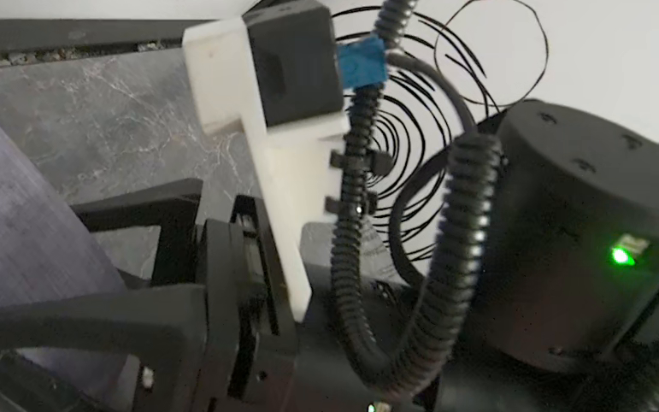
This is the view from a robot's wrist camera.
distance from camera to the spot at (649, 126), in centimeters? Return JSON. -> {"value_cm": 72.5}
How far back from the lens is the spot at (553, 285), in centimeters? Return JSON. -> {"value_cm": 17.9}
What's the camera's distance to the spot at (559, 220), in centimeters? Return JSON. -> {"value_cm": 17.1}
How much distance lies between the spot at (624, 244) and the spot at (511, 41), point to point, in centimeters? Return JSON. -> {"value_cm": 59.7}
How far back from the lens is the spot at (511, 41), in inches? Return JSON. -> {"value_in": 28.4}
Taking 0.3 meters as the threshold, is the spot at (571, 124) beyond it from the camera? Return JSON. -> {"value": false}
